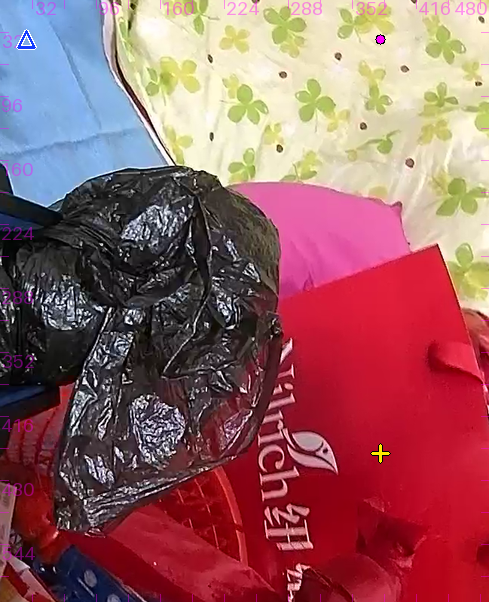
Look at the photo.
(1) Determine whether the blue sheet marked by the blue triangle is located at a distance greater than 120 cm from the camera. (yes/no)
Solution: no
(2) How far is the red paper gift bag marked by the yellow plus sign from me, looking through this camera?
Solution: 30.9 cm
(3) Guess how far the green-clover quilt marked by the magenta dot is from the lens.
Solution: 95.6 cm
